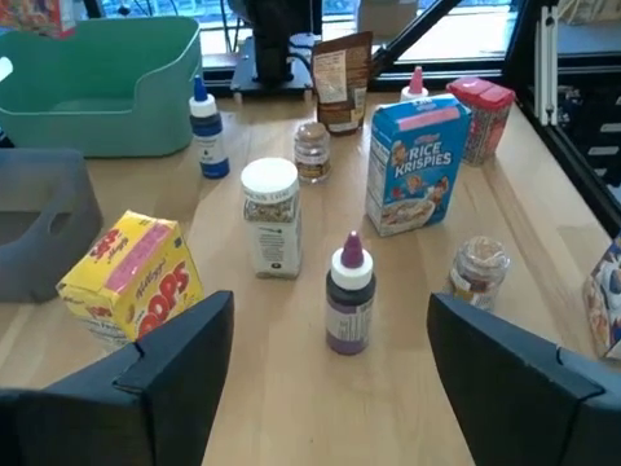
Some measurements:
Taking the yellow box seen at column 130, row 285 as reference, the purple bottle seen at column 352, row 280 appears on the right side in the photo.
To place the yellow box seen at column 130, row 285 at the white-capped jar seen at column 271, row 174, the robot would have to move it horizontally to the right in the image.
Toward the white-capped jar seen at column 271, row 174, the yellow box seen at column 130, row 285 must move in the image in this vertical direction: up.
In this shot, the vertical image direction of the white-capped jar seen at column 271, row 174 with respect to the purple bottle seen at column 352, row 280 is up.
